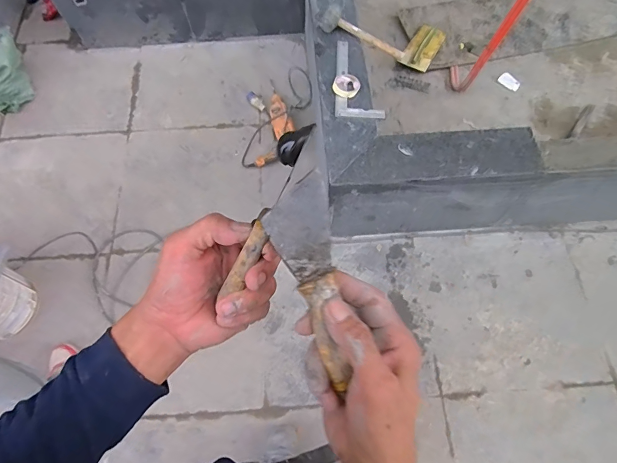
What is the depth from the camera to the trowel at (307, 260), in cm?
28.3
